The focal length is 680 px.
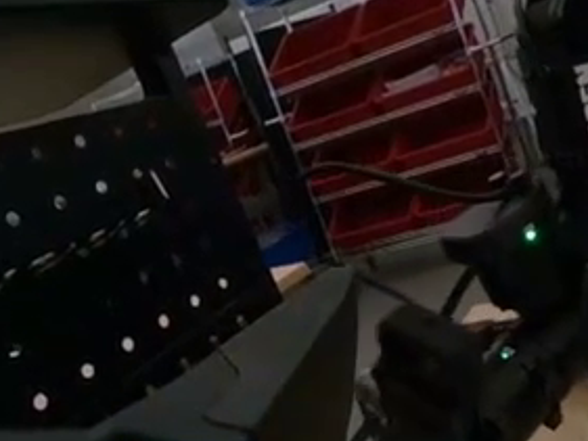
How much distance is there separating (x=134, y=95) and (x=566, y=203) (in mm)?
326

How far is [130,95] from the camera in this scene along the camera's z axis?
531 millimetres

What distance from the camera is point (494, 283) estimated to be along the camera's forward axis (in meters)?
0.41

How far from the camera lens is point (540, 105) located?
434 mm

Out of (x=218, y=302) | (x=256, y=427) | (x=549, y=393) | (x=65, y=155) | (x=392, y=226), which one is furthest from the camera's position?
(x=392, y=226)

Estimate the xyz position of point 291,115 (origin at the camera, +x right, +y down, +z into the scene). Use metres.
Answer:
(-0.003, -0.594, 3.874)

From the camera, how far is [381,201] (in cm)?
380.4

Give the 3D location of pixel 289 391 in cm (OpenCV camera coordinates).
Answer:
(0.0, 1.7, 6.8)

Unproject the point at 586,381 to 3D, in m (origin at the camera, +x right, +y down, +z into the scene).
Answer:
(0.263, 0.147, 0.583)

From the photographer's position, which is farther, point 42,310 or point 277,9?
point 277,9

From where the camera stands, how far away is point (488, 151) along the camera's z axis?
11.188ft

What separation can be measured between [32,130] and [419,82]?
3201mm

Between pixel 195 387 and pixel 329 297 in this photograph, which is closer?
pixel 195 387

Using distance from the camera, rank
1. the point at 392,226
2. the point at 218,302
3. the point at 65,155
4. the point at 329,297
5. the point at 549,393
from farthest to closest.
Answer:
the point at 392,226 > the point at 218,302 > the point at 65,155 > the point at 549,393 > the point at 329,297

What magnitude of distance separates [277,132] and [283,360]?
3948 millimetres

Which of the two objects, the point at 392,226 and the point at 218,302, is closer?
the point at 218,302

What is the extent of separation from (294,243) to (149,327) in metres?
3.15

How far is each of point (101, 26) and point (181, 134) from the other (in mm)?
132

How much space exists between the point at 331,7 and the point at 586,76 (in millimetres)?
3501

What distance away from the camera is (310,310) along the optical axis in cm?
8.9

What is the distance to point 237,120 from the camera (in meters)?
4.22

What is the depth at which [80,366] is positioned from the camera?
1.366 ft

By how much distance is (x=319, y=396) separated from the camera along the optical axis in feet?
0.26
